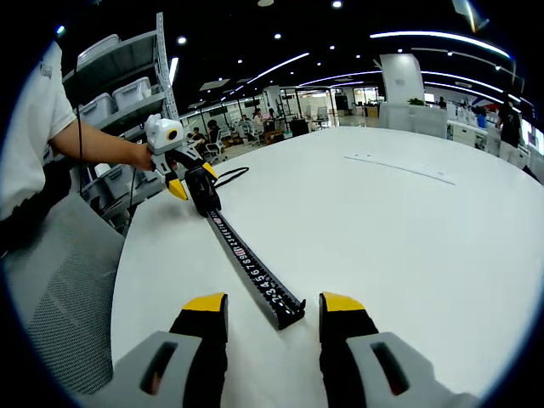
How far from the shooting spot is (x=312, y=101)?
5.186 meters

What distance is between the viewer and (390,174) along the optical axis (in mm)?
302

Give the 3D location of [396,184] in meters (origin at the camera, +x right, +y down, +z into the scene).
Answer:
(0.216, -0.046, 0.265)

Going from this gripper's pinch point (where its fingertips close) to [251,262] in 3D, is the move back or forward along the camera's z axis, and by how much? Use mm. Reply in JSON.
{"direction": "forward", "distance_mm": 51}

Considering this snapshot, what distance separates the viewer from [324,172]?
372mm

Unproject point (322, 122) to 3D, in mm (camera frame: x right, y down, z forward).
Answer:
(1497, -2767, 5057)

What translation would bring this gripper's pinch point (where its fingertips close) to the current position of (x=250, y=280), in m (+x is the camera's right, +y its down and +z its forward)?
(-0.029, 0.009, 0.044)

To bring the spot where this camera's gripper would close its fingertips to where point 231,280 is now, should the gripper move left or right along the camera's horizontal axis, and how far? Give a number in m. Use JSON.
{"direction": "left", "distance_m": 0.050}

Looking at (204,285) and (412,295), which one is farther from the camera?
(204,285)

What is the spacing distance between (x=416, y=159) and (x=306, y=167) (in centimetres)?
30.7

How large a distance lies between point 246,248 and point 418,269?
18.7 cm

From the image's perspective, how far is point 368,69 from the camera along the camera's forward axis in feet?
12.814

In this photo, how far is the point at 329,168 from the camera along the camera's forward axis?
387 millimetres

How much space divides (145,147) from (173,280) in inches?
12.06

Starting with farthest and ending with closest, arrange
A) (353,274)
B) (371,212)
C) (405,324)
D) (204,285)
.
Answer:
(371,212)
(204,285)
(353,274)
(405,324)

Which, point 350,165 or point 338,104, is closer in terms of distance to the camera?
point 350,165

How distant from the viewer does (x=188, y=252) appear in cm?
23.1

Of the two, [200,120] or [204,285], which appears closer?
[204,285]

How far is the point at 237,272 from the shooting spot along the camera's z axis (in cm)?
18.3

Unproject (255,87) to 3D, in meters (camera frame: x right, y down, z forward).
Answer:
(-0.684, -4.256, 5.169)

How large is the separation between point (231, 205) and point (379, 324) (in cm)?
29.6

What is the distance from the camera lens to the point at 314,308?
12.9 cm

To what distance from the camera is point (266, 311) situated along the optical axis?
0.136 meters

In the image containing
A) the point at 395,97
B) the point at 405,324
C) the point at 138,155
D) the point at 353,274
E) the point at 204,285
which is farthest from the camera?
the point at 395,97

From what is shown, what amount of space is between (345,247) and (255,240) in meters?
0.110

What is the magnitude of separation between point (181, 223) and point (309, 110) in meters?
6.088

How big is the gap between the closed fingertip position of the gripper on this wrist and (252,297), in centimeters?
4.1
